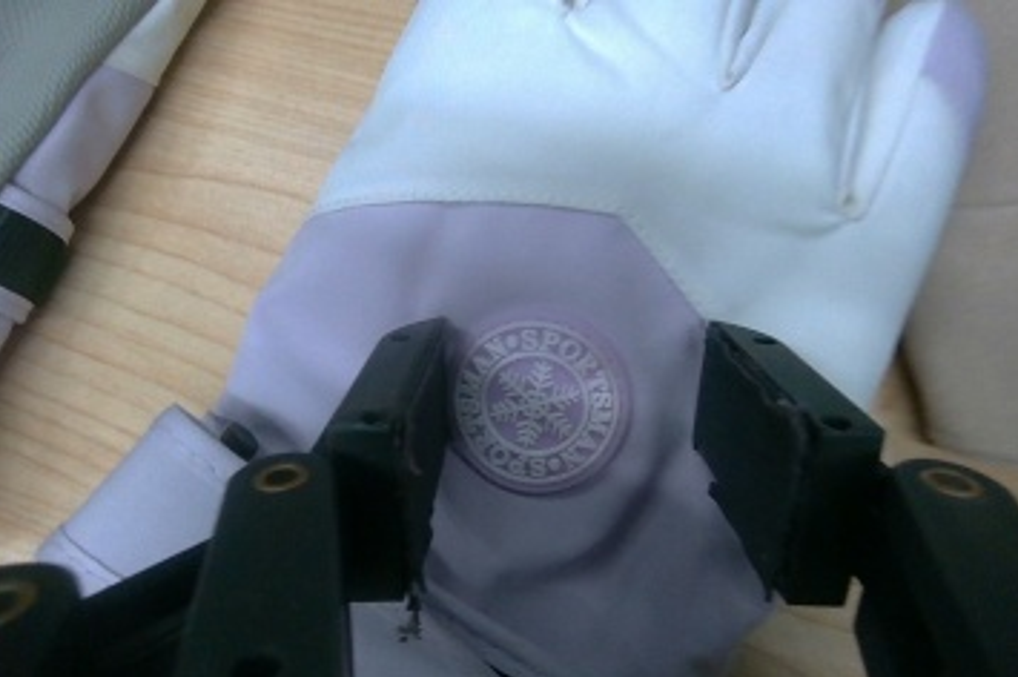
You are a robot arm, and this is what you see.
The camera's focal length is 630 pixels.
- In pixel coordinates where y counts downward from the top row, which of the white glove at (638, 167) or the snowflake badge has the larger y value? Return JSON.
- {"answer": "the snowflake badge"}
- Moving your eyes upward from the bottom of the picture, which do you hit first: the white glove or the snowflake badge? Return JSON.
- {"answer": "the snowflake badge"}
